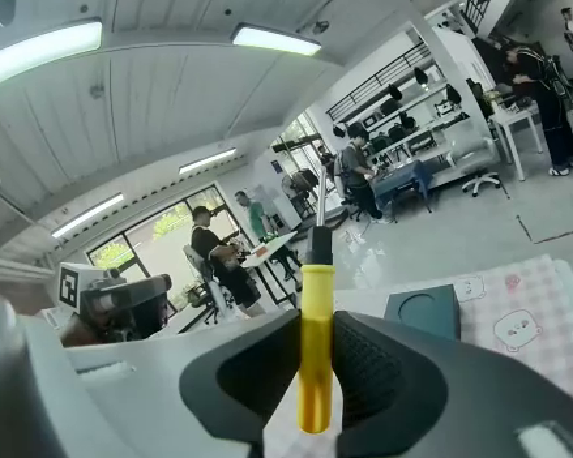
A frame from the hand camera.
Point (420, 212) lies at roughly 2.38 m from the camera.
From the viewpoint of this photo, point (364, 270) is 2.16 m away.
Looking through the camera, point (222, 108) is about 2.80 m away.
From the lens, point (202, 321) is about 4.14 m away.
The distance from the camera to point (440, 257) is 1.46 m.
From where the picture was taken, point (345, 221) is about 4.24 m away.
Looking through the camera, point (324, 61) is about 2.41 m away.
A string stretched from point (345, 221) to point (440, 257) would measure 2.82 m.
